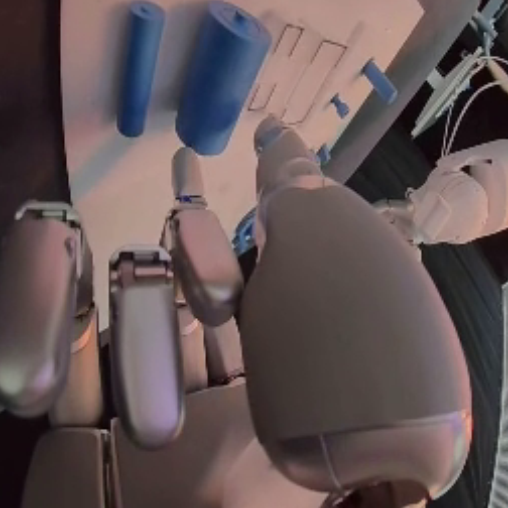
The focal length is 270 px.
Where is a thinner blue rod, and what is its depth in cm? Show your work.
Position in the image: (138, 67)
Edge pixels: (132, 137), (148, 2)
Span in the image = sqrt((148 - 132)^2 + (137 - 2)^2) = 136 px
Physical span: about 4.9 cm
Depth = focal length * physical span / span in the image = 270 * 4.9 / 136 = 9.7 cm
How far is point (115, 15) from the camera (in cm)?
8.8
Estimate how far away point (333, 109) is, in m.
0.298
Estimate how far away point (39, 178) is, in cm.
11.4
